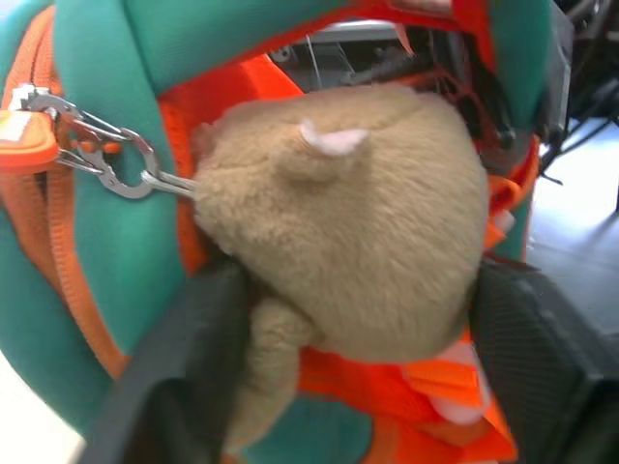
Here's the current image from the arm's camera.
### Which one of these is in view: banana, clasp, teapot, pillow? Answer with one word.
Clasp

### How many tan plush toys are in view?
There is one tan plush toy in view.

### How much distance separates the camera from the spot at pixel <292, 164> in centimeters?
7.2 cm.

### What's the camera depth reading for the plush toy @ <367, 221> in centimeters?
7.6 cm.

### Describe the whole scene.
A fuzzy tan plush toy hangs by a metal clasp from a green and orange bag. Dark, blurry gripper fingers are on either side of the toy near the bottom. Dark cables and a grey surface can be seen at the right.

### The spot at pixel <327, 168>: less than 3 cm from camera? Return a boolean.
False

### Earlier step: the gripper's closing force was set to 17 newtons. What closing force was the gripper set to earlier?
The gripper's closing force was set to 17 newtons.

